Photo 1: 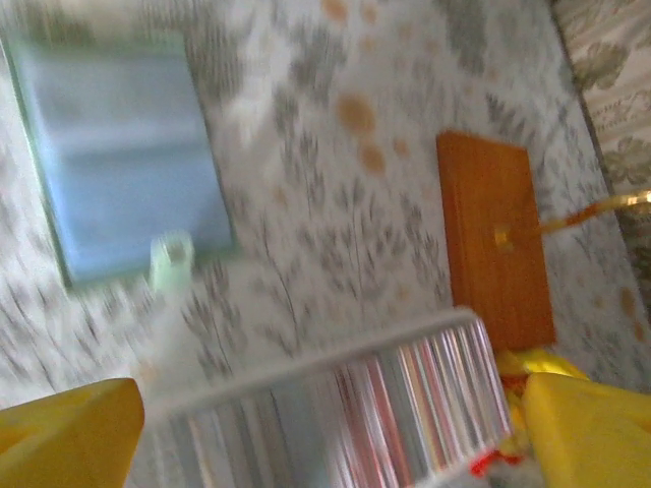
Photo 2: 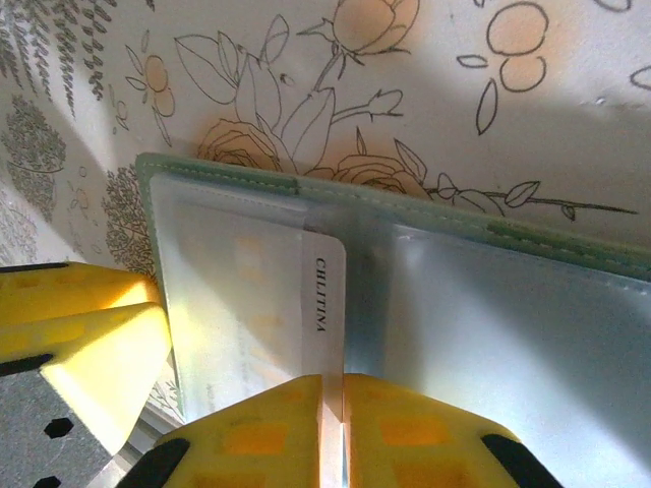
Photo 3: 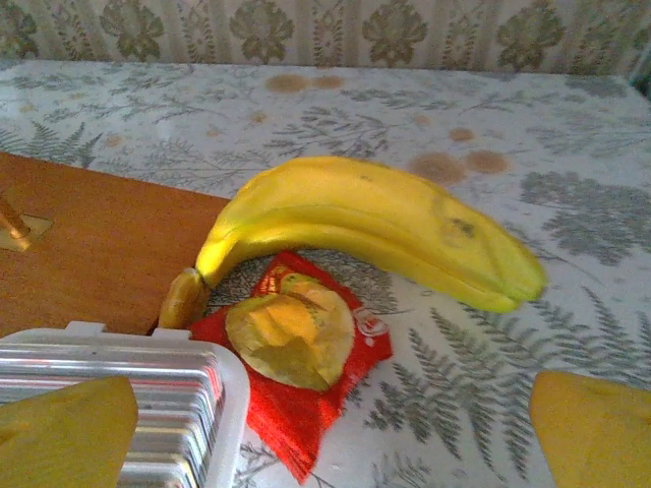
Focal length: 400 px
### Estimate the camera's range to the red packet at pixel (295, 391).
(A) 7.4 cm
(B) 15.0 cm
(B) 15.0 cm

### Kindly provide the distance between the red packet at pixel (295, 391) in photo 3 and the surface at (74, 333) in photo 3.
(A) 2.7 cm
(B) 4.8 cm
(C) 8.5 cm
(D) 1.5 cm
(C) 8.5 cm

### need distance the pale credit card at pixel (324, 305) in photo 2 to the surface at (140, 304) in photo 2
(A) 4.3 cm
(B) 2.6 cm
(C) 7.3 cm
(C) 7.3 cm

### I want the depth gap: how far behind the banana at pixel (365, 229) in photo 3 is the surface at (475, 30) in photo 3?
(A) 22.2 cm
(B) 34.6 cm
(A) 22.2 cm

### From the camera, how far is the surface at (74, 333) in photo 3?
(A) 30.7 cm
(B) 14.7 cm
(B) 14.7 cm

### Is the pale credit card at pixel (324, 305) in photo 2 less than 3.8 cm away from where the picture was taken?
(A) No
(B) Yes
(A) No

